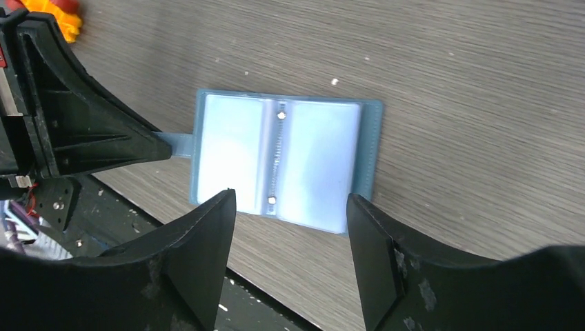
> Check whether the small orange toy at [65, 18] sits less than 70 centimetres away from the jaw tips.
yep
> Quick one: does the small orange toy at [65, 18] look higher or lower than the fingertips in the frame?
higher
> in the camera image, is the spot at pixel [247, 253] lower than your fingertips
yep
